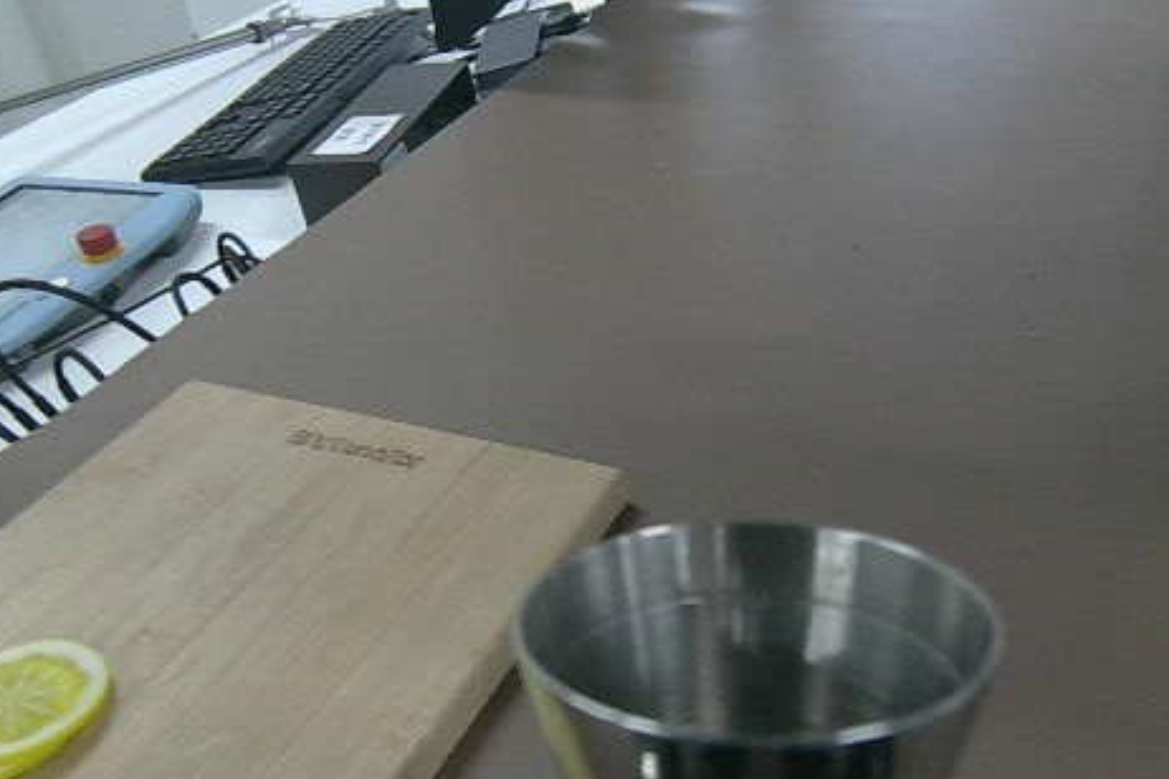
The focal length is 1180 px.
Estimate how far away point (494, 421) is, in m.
0.544
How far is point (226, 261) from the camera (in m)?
0.798
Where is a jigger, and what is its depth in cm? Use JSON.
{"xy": [755, 696], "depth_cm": 14.0}
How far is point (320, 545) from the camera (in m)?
0.459
